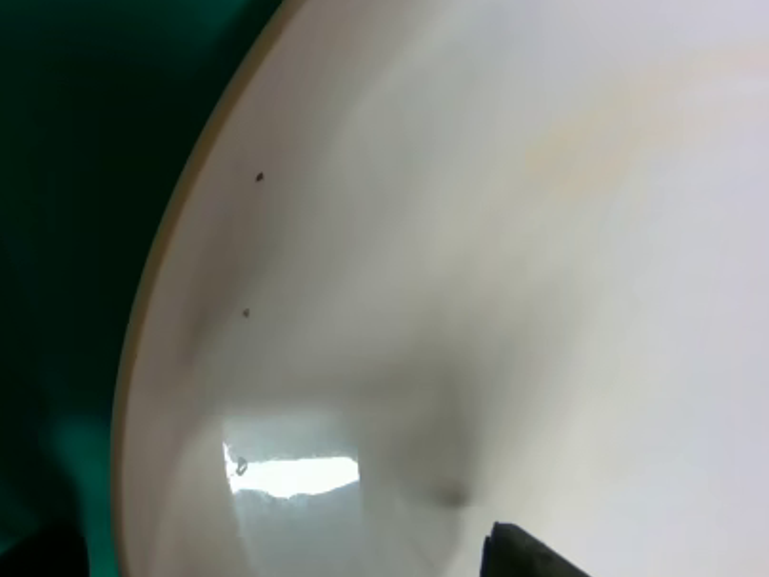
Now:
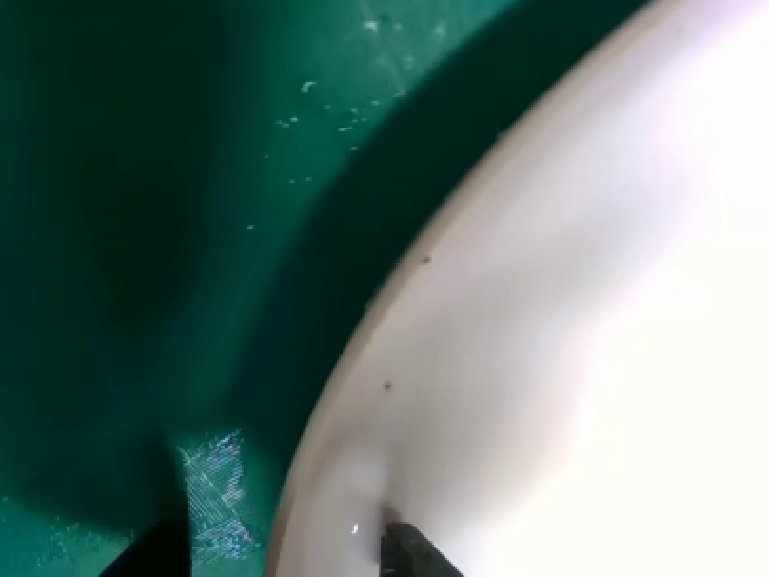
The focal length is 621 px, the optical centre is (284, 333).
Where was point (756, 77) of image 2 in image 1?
out of view
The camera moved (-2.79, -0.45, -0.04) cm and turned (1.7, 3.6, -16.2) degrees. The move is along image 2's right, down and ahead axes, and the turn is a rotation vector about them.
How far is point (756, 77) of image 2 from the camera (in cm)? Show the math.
Match in image 1: out of view, so can't triangulate
Depth by eye ≈ 8.1 cm
